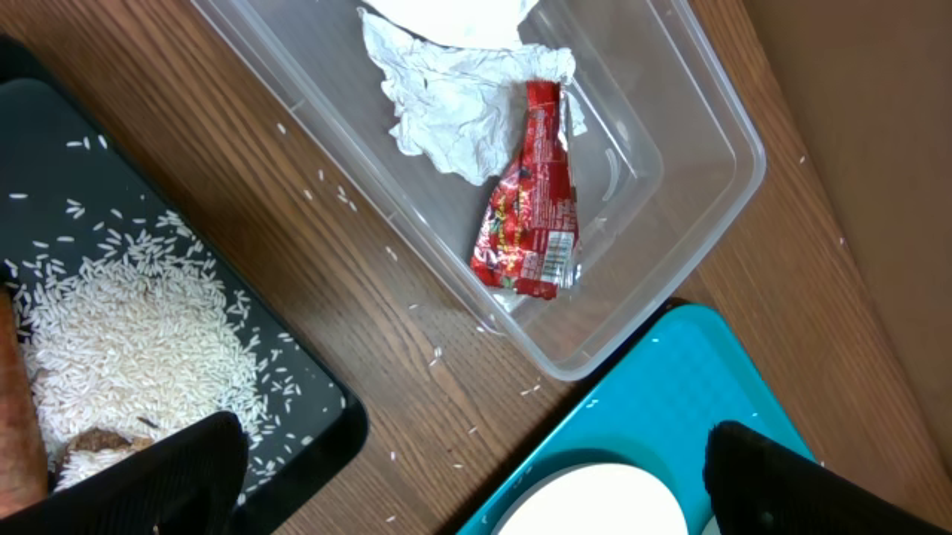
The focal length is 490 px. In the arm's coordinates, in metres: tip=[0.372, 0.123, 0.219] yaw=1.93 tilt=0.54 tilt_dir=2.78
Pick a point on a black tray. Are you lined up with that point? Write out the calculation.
Black tray: at (54, 171)
Going straight down, the gripper lands at: (344, 301)
Gap right in the picture ≈ -0.144 m
Gap up in the picture ≈ 0.072 m
Picture right, in the arm's axes = (cos(yaw), sin(yaw)) = (cos(1.93), sin(1.93)) = (-0.352, 0.936)
Picture up, in the arm's axes = (-sin(yaw), cos(yaw)) = (-0.936, -0.352)
Move = gap right × picture right + gap up × picture up = -0.144 × (-0.352, 0.936) + 0.072 × (-0.936, -0.352) = (-0.017, -0.160) m
New position = tip + move = (0.372, 0.123) + (-0.017, -0.160) = (0.355, -0.037) m
Length of the move = √((-0.017)² + (-0.160)²) = 0.161 m
Lined up (within 0.02 m)? 0.161 ≥ 0.02, so no
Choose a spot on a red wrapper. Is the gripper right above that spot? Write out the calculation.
Red wrapper: at (527, 240)
Going straight down, the gripper lands at: (344, 301)
Gap right in the picture ≈ 0.112 m
Gap up in the picture ≈ 0.040 m
Picture right, in the arm's axes = (cos(yaw), sin(yaw)) = (cos(1.93), sin(1.93)) = (-0.352, 0.936)
Picture up, in the arm's axes = (-sin(yaw), cos(yaw)) = (-0.936, -0.352)
Move = gap right × picture right + gap up × picture up = 0.112 × (-0.352, 0.936) + 0.040 × (-0.936, -0.352) = (-0.077, 0.091) m
New position = tip + move = (0.372, 0.123) + (-0.077, 0.091) = (0.295, 0.214) m
Length of the move = √((-0.077)² + 0.091²) = 0.119 m
Lined up (within 0.02 m)? 0.119 ≥ 0.02, so no
